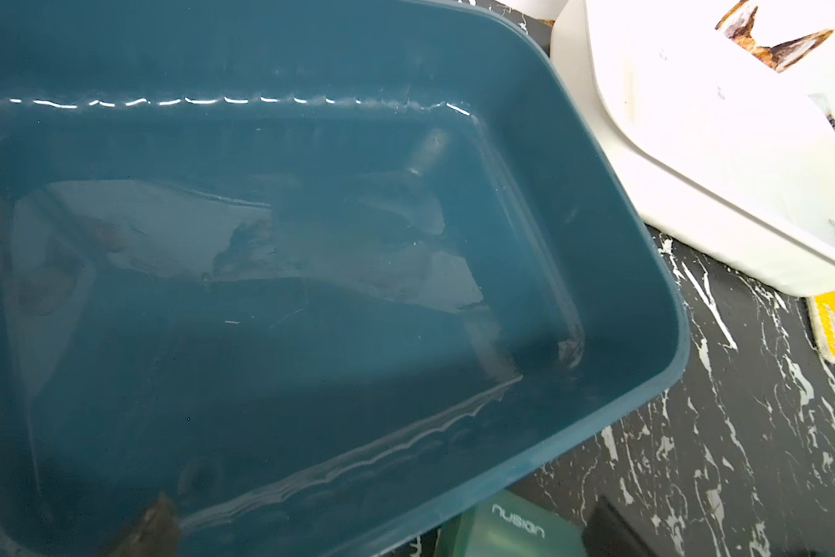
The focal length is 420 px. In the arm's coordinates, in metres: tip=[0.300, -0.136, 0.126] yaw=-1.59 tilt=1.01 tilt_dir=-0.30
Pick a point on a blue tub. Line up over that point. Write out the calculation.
Blue tub: pixel (220, 234)
Where the gripper would land: (284, 518)
Gap right in the image ≈ -0.048 m
Gap up in the image ≈ 0.125 m
Image right, in the arm's axes = (cos(yaw), sin(yaw)) = (cos(-1.59), sin(-1.59)) = (-0.019, -1.000)
Image up, in the arm's axes = (-sin(yaw), cos(yaw)) = (1.000, -0.019)
Move = gap right × image right + gap up × image up = -0.048 × (-0.019, -1.000) + 0.125 × (1.000, -0.019) = (0.126, 0.046) m
Target = tip + move = (0.300, -0.136) + (0.126, 0.046) = (0.426, -0.090) m
Length of the move = √(0.126² + 0.046²) = 0.134 m
Already lined up (within 0.02 m)? 0.134 ≥ 0.02, so no
